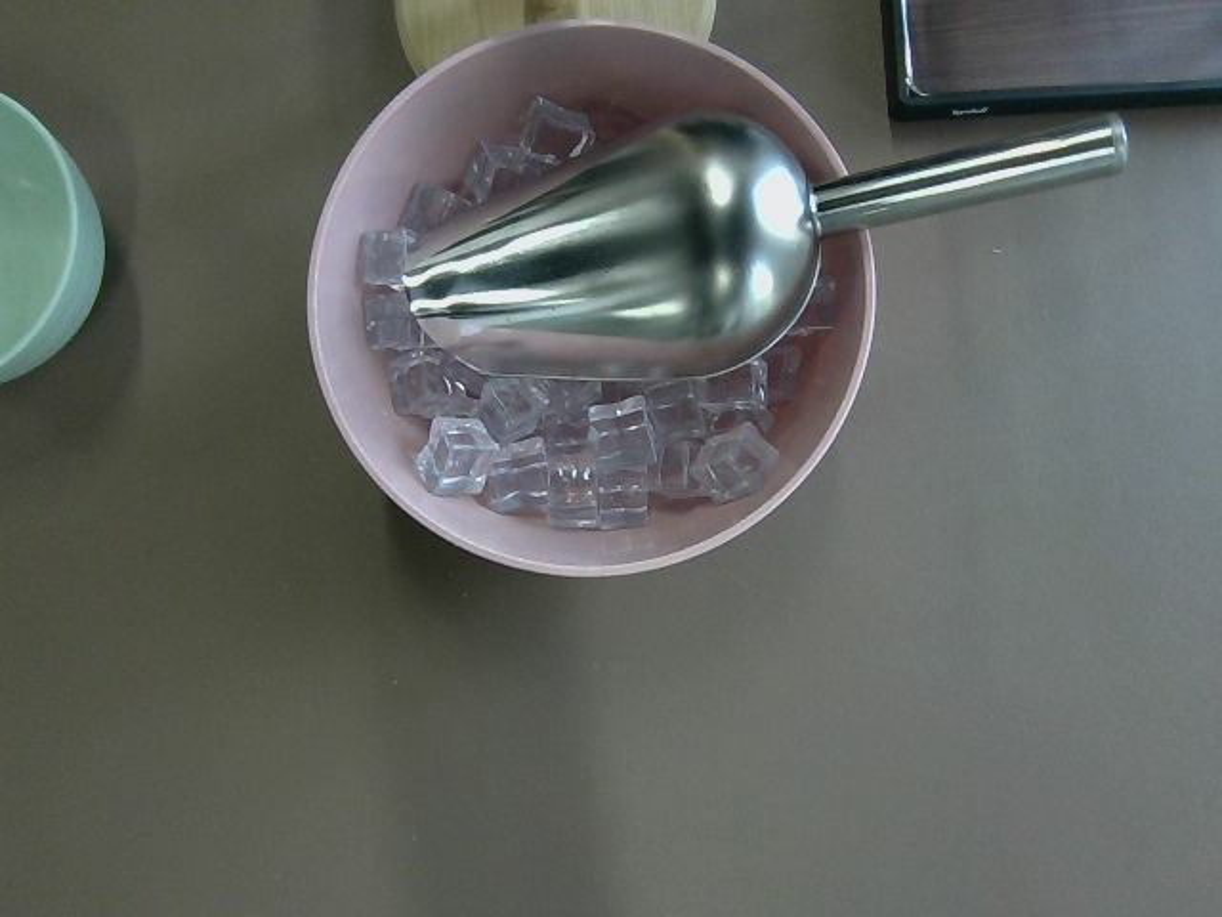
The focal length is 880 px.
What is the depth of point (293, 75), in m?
0.43
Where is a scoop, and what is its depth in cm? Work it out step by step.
Location: (659, 258)
Edge pixels: (723, 114), (804, 304)
Span in pixels = √((804 − 723)² + (304 − 114)²) = 207 px
Real span ≈ 7.1 cm
Distance = focal length × real span / span in pixels = 880 × 7.1 / 207 = 30.2 cm
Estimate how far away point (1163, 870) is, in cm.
38.2
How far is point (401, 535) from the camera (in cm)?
40.6
